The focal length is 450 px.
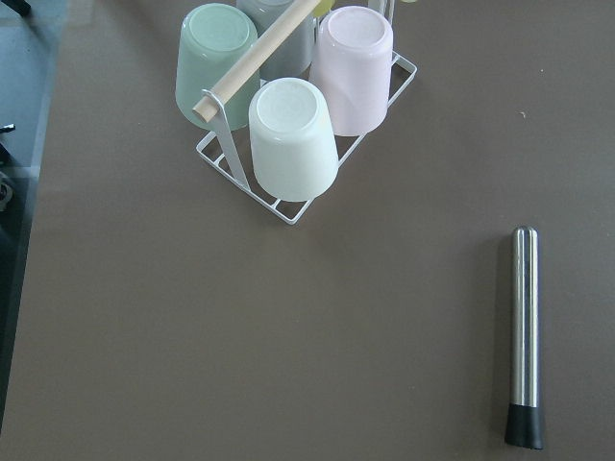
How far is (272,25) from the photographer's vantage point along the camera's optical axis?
324 millimetres

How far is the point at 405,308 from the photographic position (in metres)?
0.445

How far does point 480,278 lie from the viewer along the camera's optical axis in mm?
454

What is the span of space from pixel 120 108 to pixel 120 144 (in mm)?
45

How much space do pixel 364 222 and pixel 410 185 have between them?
0.065 m

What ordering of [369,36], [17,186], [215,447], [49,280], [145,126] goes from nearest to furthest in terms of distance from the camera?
1. [369,36]
2. [215,447]
3. [49,280]
4. [145,126]
5. [17,186]

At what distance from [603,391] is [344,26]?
410 mm

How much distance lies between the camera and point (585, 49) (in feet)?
1.712

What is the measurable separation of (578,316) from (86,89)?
578 millimetres

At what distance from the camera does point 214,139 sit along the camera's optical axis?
0.492 metres

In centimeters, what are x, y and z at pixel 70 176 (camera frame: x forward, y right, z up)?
(47.7, -25.4, 6.1)

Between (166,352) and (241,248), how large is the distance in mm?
125

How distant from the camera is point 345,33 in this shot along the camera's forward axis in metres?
0.334

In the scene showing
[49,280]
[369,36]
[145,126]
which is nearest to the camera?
[369,36]

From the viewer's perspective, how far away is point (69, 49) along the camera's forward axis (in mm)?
517

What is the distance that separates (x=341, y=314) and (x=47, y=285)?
0.296m

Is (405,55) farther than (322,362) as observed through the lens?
Yes

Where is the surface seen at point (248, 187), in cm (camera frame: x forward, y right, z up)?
(46.1, -6.1, 4.7)

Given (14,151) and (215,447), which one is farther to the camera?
(14,151)

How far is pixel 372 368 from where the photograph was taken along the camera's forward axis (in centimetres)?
43.0

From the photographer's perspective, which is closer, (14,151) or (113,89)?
(113,89)

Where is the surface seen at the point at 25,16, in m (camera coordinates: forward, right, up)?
(1.550, -0.987, 0.757)

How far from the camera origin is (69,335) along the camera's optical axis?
436 millimetres
